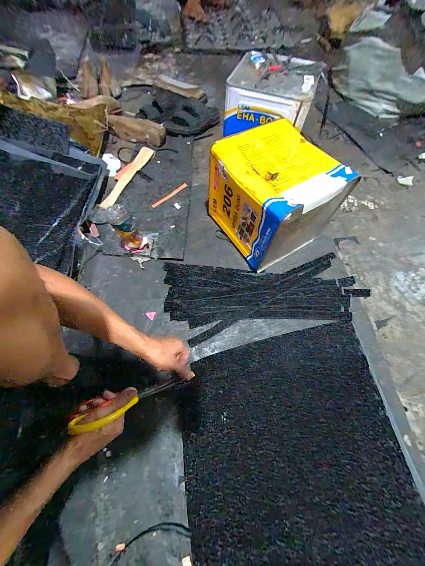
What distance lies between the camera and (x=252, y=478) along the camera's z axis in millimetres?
425

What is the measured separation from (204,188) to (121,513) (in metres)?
0.877

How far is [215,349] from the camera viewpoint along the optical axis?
1.737 feet

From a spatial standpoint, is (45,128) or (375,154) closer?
(45,128)

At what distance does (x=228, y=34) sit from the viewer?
4.613ft

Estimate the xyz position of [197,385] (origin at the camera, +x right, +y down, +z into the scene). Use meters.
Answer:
(-0.035, 0.245, 0.492)

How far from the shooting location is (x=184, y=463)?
435 mm

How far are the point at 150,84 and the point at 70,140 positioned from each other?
590 millimetres

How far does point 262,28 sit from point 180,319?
7.332 feet

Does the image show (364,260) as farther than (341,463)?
Yes

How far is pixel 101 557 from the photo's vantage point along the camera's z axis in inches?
14.93

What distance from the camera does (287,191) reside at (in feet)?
1.446

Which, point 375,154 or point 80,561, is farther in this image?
point 375,154

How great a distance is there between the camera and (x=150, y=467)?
1.427 feet

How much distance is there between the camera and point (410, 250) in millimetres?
668

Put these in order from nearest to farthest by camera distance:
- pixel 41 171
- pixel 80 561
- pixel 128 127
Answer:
pixel 80 561 < pixel 41 171 < pixel 128 127

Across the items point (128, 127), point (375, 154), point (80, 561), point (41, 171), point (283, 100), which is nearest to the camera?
point (80, 561)

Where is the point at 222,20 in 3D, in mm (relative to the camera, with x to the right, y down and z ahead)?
(64, -1763, 1389)

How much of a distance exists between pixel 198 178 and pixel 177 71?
772 millimetres

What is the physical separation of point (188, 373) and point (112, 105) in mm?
1036

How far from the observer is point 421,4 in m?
0.763

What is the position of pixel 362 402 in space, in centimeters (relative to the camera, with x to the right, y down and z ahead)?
(34.4, 27.4, 47.4)

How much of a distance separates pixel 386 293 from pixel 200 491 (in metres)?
0.688
